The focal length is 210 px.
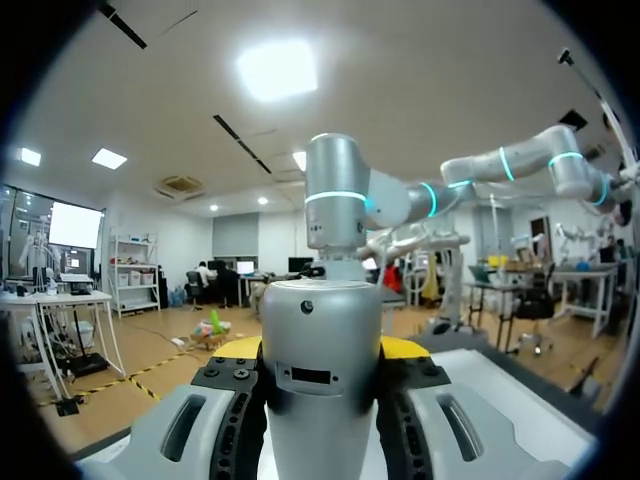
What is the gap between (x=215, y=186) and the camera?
373.2 centimetres

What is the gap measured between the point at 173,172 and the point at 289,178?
218.7 cm

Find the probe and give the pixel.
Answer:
[606, 108]

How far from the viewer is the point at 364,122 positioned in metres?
2.208

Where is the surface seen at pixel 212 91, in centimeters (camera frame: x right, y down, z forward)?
(-109.7, -152.3, 143.3)

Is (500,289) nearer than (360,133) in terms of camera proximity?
Yes

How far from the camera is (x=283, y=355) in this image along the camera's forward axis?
71 millimetres

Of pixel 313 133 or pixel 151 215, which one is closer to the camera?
pixel 313 133

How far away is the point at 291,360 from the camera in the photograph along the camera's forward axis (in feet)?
0.228

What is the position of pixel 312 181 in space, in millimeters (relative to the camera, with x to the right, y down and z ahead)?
(-20, -104, 325)

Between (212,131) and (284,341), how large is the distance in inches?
111.94

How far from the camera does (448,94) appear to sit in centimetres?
149.9

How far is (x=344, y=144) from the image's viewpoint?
1.034ft

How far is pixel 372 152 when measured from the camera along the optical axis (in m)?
2.900

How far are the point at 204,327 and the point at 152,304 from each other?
2572mm

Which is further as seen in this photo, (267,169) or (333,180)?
(267,169)

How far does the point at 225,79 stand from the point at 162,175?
250.2 cm

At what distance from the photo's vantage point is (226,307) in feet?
14.307
